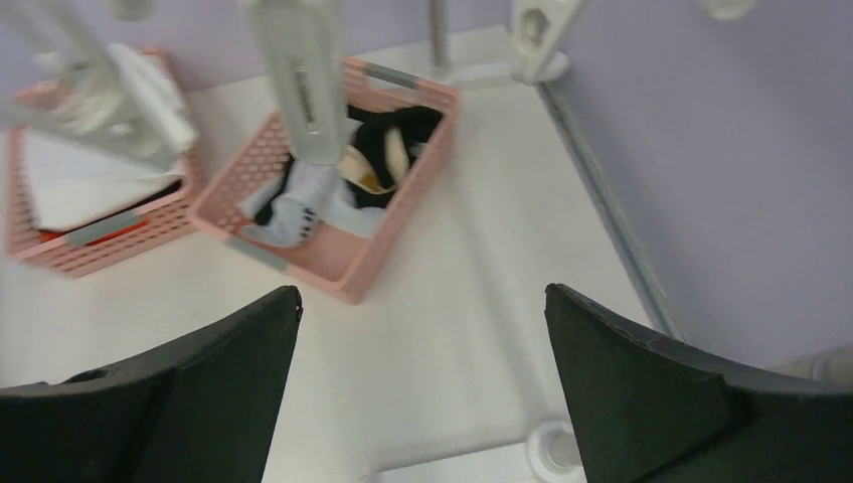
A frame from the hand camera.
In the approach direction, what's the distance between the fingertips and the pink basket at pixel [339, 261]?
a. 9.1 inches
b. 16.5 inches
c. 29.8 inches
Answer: a. 9.1 inches
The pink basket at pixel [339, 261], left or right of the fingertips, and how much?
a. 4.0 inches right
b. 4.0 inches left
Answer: b. 4.0 inches left
